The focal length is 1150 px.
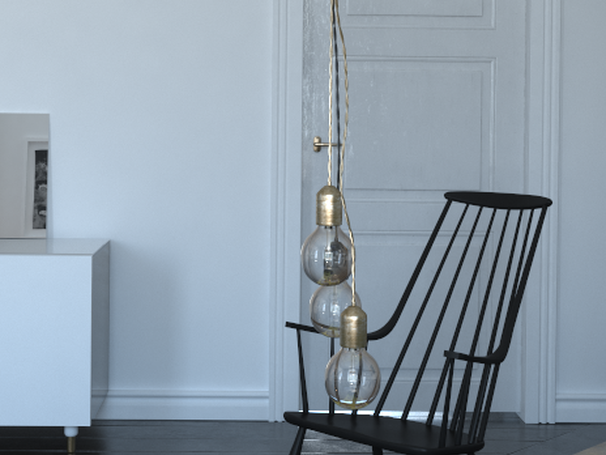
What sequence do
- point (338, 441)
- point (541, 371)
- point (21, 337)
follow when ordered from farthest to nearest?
point (541, 371) → point (338, 441) → point (21, 337)

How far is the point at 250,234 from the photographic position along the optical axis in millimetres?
4702

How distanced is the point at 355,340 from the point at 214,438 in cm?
308

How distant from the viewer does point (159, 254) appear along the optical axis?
469 cm

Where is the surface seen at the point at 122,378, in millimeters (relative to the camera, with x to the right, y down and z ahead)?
(-738, 611, 4732)

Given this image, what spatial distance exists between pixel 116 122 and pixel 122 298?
28.3 inches

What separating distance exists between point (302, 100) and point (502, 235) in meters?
1.31

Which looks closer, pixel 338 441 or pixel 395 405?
pixel 338 441

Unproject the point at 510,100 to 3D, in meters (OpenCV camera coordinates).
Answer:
(0.85, -0.53, 4.75)

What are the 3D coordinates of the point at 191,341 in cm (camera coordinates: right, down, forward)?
(-46, 46, 473)

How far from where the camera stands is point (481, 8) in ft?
15.5

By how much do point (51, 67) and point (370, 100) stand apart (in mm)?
1309

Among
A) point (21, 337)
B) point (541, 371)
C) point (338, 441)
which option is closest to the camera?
point (21, 337)

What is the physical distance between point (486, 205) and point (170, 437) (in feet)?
5.30

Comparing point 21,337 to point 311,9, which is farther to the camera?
point 311,9

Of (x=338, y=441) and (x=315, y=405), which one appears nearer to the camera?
(x=338, y=441)

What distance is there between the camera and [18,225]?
4602 millimetres

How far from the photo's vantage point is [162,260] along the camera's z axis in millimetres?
4693

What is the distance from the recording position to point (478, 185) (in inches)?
188

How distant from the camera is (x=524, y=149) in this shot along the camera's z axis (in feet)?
15.7

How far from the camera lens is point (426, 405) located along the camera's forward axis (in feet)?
15.9

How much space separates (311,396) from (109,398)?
83 cm

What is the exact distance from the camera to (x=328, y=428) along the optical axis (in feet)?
10.5
